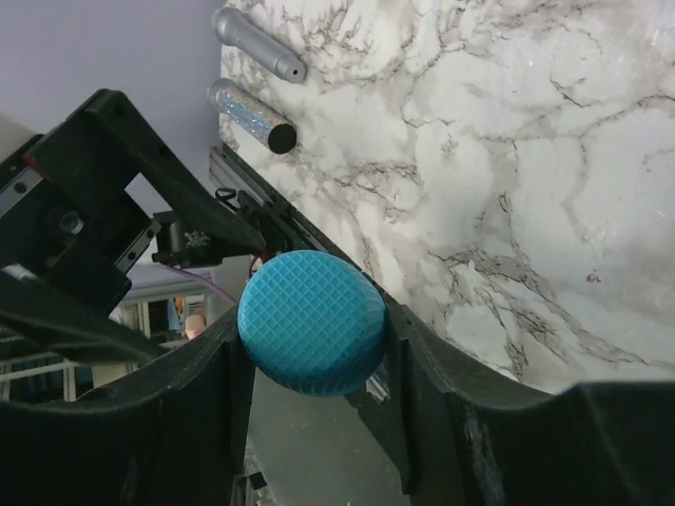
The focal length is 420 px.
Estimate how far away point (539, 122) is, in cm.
23.6
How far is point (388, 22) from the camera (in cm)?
33.5
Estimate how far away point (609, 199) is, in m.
0.21
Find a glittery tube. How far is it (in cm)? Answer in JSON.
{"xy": [235, 102], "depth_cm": 56.2}
